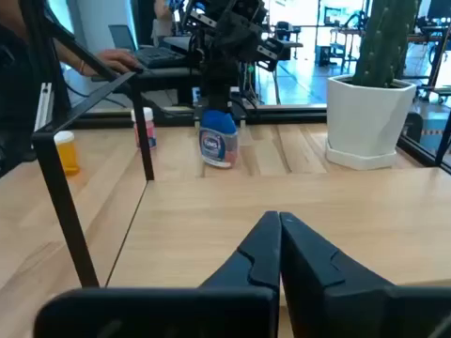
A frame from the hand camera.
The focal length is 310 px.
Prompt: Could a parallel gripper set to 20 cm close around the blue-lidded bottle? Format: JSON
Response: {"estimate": true}

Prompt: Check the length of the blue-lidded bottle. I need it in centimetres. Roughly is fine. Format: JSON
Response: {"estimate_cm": 9}

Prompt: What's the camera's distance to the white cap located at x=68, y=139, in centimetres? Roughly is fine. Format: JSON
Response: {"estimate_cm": 49}

